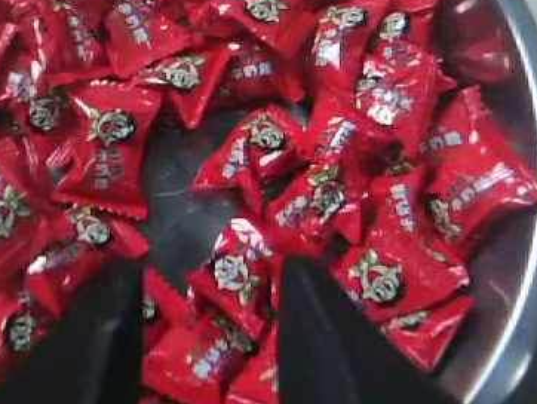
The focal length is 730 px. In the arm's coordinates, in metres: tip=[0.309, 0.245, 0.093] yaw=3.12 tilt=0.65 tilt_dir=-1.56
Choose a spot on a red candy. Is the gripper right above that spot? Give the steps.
Red candy: pixel (116, 113)
Going straight down, the gripper lands at: (215, 317)
Gap right in the picture ≈ -0.031 m
Gap up in the picture ≈ 0.060 m
Picture right, in the arm's axes = (cos(yaw), sin(yaw)) = (cos(3.12), sin(3.12)) = (-1.000, 0.022)
Picture up, in the arm's axes = (-sin(yaw), cos(yaw)) = (-0.022, -1.000)
Move = gap right * picture right + gap up * picture up = -0.031 * (-1.000, 0.022) + 0.060 * (-0.022, -1.000) = (0.030, -0.061) m
Goal = tip + move = (0.309, 0.245) + (0.030, -0.061) = (0.339, 0.184) m
Distance to move = sqrt(0.030^2 + (-0.061)^2) = 0.068 m
Lined up (within 0.02 m)? 0.068 >= 0.02, so no
